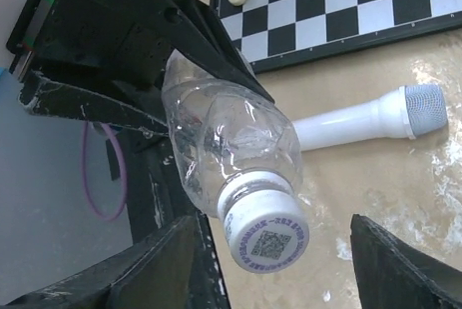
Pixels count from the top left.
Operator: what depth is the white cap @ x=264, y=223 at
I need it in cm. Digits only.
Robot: 13.3
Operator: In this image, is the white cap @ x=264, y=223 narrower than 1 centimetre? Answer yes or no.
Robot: No.
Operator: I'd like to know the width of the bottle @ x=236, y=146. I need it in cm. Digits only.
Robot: 6.0
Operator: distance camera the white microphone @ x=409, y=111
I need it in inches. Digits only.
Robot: 13.2
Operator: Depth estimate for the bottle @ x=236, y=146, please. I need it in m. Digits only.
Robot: 0.166
